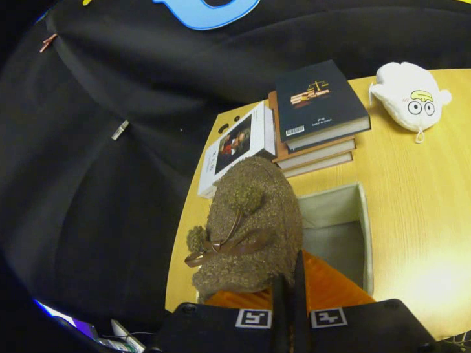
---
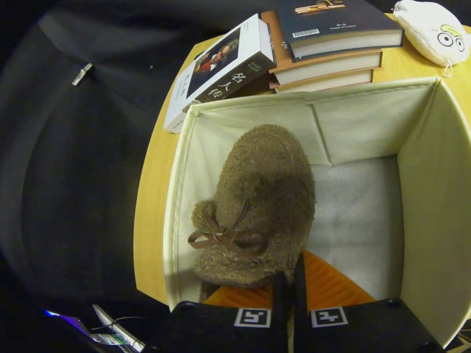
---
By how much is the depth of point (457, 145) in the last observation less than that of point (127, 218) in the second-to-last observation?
74.6 centimetres.
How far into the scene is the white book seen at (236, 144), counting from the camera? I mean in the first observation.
48.9 centimetres.
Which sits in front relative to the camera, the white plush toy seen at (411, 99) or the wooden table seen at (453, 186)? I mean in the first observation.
The wooden table.
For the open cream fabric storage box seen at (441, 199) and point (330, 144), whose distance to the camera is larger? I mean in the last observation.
Point (330, 144).
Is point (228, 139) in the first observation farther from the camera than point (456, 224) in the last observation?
Yes.
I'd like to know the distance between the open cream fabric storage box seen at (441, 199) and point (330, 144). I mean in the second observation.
11.9 centimetres.
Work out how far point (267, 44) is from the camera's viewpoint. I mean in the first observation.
56.1 centimetres.
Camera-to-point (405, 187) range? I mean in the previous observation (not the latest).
29.8 centimetres.
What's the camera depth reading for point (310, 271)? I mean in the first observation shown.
10.5 centimetres.
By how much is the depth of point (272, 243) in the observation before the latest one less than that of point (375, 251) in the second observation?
7.2 centimetres.
